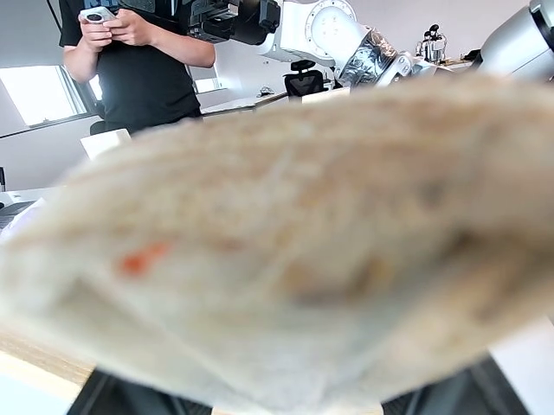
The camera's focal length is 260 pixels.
Tell me if the held leg at pixel (286, 234) is nearer to the camera than 98 millimetres. Answer: Yes
Tell me if the spot at pixel (304, 20) is nearer to the camera than 730 millimetres. Answer: Yes
Tell me if the spot at pixel (122, 80) is nearer to the camera than 2100 millimetres. Answer: Yes
